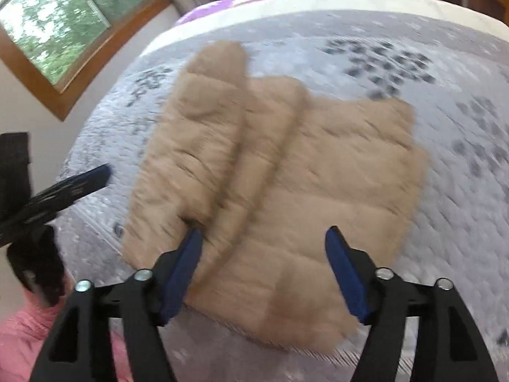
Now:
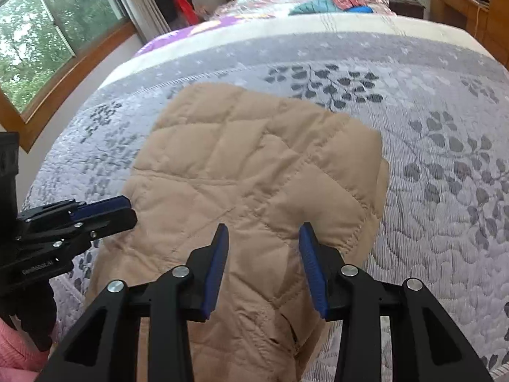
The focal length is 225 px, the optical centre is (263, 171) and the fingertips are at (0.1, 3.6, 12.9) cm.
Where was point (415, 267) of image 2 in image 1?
[459, 230]
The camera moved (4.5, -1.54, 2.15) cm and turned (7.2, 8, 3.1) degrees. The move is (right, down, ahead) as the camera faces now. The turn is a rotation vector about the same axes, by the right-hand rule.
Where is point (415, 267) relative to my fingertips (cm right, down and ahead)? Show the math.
Match in image 1: (459, 230)
Lens distortion: too large to triangulate
Estimated depth ≈ 15.9 cm
Right of the camera ≈ 14.1 cm
Down from the camera ≈ 8.9 cm
From the fingertips = (right, down, depth) - fingertips = (14.1, 8.9, 15.9) - (0.1, 3.6, 12.9) = (14.0, 5.3, 3.0) cm
If I closed now, would that point be between the fingertips? no
